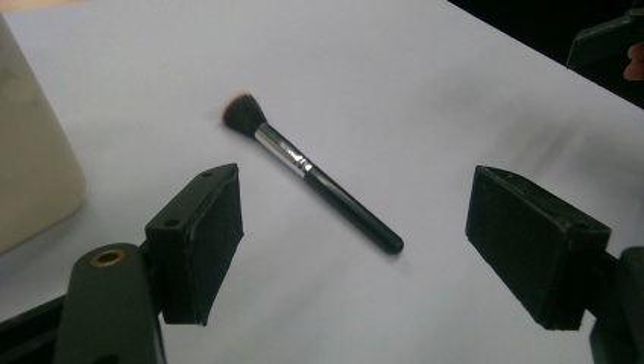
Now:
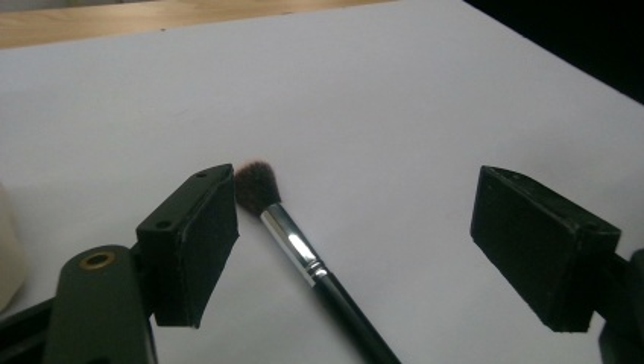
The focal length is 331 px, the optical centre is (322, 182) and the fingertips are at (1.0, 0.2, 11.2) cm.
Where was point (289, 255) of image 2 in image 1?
[282, 158]
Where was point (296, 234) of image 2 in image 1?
[285, 142]
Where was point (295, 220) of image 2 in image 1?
[281, 133]
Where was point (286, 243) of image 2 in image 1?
[278, 150]
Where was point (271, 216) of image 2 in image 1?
[262, 132]
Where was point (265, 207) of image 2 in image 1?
[256, 126]
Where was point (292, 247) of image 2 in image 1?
[283, 152]
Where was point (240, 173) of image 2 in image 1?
[231, 104]
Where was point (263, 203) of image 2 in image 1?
[255, 124]
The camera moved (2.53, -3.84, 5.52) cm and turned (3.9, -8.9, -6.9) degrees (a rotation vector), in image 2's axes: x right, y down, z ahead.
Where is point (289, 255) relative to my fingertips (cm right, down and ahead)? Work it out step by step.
Match in image 1: (282, 158)
Lens distortion: small
With the camera's turn undone = (282, 158) rotated by (-3.9, 8.9, 6.9) degrees = (335, 179)
Disparity in y = 179 - 255 = -76 px
Pixels from centre = 179 - 182 = -3 px
Depth = (focal length * move down - pixels from centre * move ahead) / disparity = (331 * (-3.84) - (-3) * 5.52) / (-76) = (-1271.04 - (-16.56)) / (-76) = -1254.48 / (-76) = 16.5 cm
Right of the camera = (x - centre x) * depth / focal length = (289 - 322) * 16.5 / 331 = -1.6 cm
Down from the camera = (y - centre y) * depth / focal length = (255 - 182) * 16.5 / 331 = 3.6 cm
Offset = (right, down, depth) - fingertips = (-1.6, 3.6, 16.5) - (1.0, 0.2, 11.2) = (-2.6, 3.4, 5.3) cm
Between the fingers? no
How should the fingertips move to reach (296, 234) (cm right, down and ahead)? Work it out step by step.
Match in image 1: (285, 142)
Lens distortion: small
With the camera's turn undone = (285, 142) rotated by (-3.9, 8.9, 6.9) degrees = (340, 164)
Disparity in y = 164 - 234 = -70 px
Pixels from centre = 164 - 182 = -18 px
Depth = (focal length * move down - pixels from centre * move ahead) / disparity = (331 * (-3.84) - (-18) * 5.52) / (-70) = (-1271.04 - (-99.36)) / (-70) = -1171.68 / (-70) = 16.7 cm
Right of the camera = (x - centre x) * depth / focal length = (296 - 322) * 16.7 / 331 = -1.3 cm
Down from the camera = (y - centre y) * depth / focal length = (234 - 182) * 16.7 / 331 = 2.6 cm
Offset = (right, down, depth) - fingertips = (-1.3, 2.6, 16.7) - (1.0, 0.2, 11.2) = (-2.3, 2.4, 5.5) cm
Between the fingers? no
